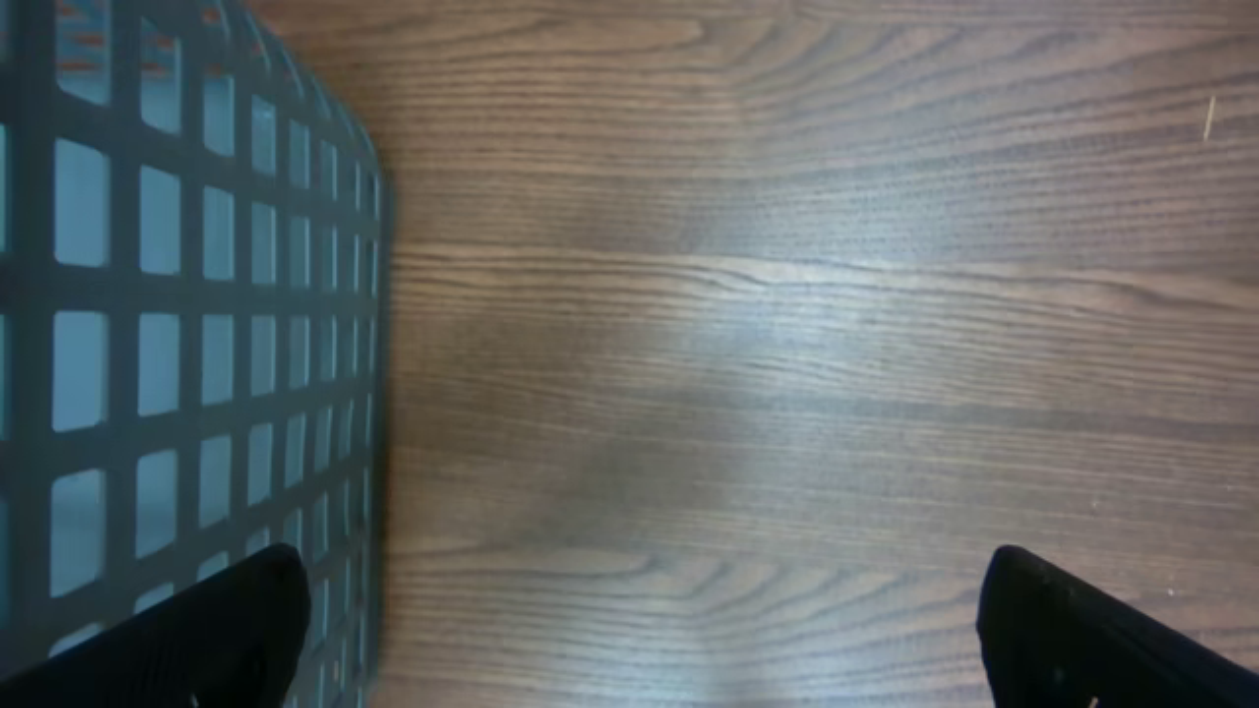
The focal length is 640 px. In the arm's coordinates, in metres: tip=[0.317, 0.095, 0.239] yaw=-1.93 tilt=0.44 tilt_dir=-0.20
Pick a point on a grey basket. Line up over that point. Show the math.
Grey basket: at (193, 195)
Where the gripper would land: (665, 410)
Error right in the image ~ -0.139 m
Error up in the image ~ 0.079 m
Image right, in the arm's axes = (cos(yaw), sin(yaw)) = (cos(-1.93), sin(-1.93)) = (-0.352, -0.936)
Image up, in the arm's axes = (-sin(yaw), cos(yaw)) = (0.936, -0.352)
Move = error right * image right + error up * image up = -0.139 * (-0.352, -0.936) + 0.079 * (0.936, -0.352) = (0.123, 0.102) m
Goal = tip + move = (0.317, 0.095) + (0.123, 0.102) = (0.440, 0.197) m
Distance to move = sqrt(0.123**2 + 0.102**2) = 0.160 m
Lined up to begin with (within 0.02 m)? 0.160 >= 0.02, so no
